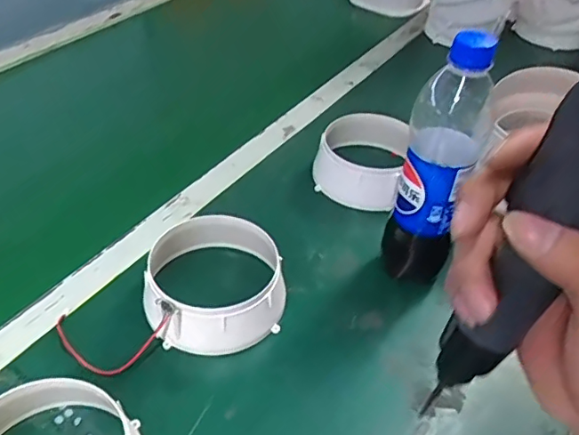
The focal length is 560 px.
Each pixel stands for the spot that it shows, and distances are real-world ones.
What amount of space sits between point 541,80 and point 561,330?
41.9 centimetres

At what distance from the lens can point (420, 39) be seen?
38.89 inches

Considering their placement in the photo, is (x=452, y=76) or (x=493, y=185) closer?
(x=493, y=185)

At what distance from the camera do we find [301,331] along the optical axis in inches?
19.79

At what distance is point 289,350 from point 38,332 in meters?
0.21

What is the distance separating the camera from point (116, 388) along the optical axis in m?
0.44

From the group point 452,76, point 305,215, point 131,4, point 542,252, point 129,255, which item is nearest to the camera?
point 542,252

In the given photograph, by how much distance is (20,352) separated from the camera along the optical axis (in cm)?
45.5

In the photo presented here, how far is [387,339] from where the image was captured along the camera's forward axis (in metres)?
0.50

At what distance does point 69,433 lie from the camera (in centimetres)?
41.1

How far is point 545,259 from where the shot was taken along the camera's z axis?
0.20m

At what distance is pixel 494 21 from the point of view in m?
0.90

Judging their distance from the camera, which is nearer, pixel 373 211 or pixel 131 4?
pixel 373 211

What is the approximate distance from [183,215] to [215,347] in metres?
0.18

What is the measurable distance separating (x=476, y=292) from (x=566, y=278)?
4.3 centimetres

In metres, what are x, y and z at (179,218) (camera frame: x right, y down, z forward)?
(-0.119, 0.001, 0.598)

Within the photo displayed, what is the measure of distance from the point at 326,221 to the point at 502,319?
1.219 ft

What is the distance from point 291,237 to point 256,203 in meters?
0.06

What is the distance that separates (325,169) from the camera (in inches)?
25.02

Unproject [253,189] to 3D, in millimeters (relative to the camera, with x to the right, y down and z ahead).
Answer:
(-41, -32, 638)

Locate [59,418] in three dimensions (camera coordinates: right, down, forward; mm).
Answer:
(-175, 153, 417)

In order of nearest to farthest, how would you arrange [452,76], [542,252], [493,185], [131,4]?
[542,252] → [493,185] → [452,76] → [131,4]

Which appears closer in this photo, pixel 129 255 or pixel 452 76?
pixel 452 76
